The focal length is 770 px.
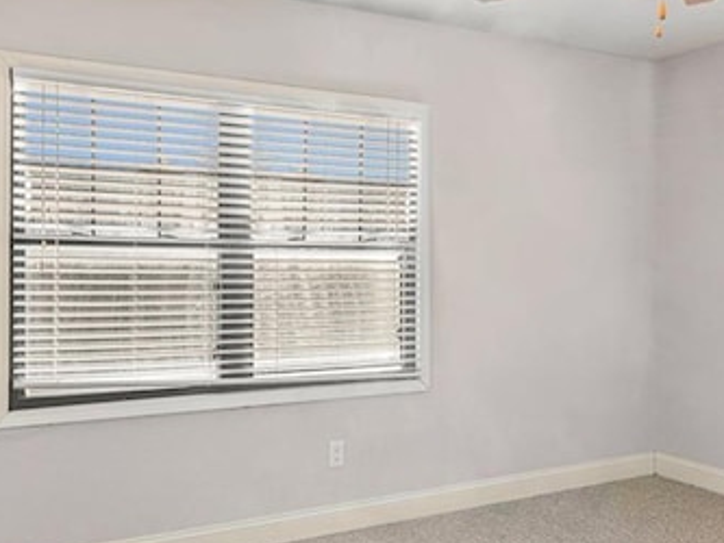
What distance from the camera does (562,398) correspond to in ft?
14.2

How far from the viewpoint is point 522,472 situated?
13.7 ft

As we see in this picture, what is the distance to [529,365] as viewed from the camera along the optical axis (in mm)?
4223

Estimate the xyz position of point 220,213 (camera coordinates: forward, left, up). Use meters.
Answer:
(3.44, 0.63, 0.26)

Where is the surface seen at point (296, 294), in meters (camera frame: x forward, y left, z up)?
(3.64, 0.31, -0.11)

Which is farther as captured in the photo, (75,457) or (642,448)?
(642,448)

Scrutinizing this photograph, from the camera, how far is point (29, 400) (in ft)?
10.1

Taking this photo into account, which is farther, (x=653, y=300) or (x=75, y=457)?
(x=653, y=300)

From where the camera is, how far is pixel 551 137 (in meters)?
4.31

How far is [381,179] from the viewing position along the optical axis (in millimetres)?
3838

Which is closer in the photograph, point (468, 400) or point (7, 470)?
point (7, 470)

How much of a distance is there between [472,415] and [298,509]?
41.3 inches

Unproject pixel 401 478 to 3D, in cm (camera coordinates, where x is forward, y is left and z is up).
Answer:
(384, -20, -103)

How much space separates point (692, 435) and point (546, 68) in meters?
2.26

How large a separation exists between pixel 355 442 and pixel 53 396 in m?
1.39

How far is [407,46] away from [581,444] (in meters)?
2.41

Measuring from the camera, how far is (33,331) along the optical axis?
3.09m

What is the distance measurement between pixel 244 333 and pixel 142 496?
32.0 inches

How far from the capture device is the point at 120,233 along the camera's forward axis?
3237 mm

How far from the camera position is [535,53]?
4.25 meters

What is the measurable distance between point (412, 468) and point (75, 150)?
2172 mm
